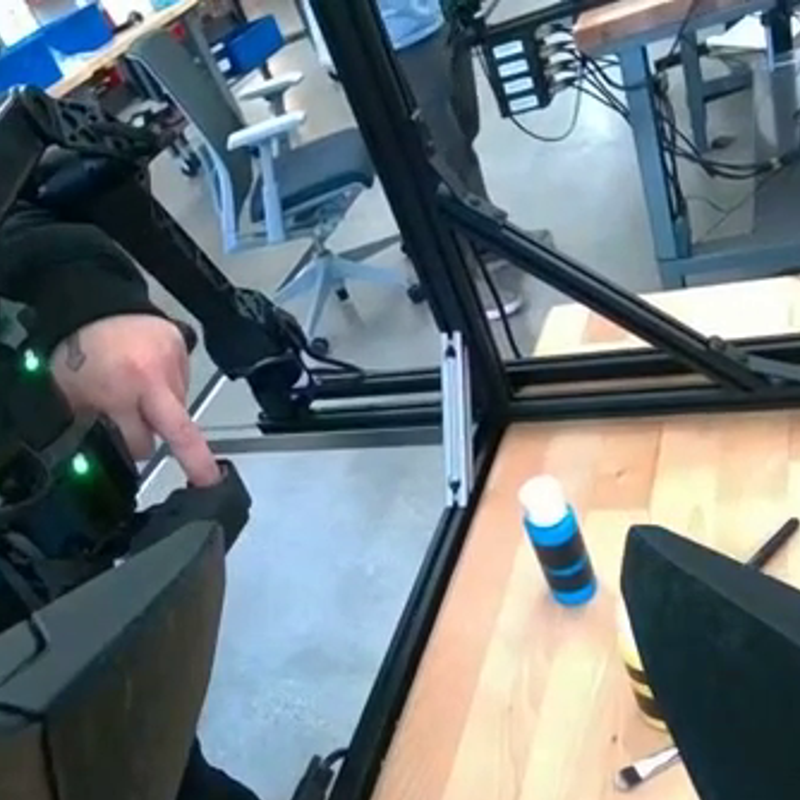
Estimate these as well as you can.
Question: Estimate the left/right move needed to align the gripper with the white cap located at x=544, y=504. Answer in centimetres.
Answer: 11.1cm to the right

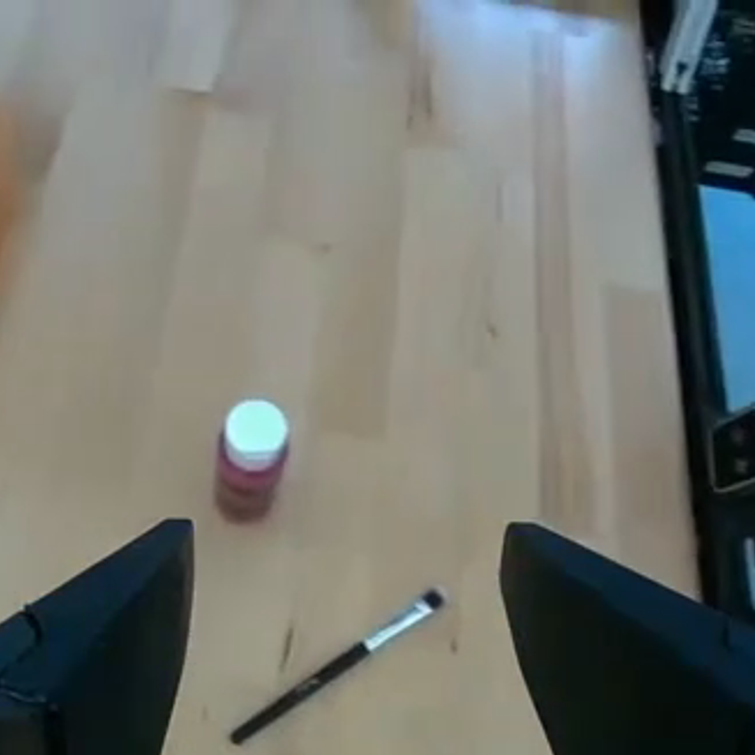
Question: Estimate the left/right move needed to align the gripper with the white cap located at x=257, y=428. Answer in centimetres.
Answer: 2.0cm to the left

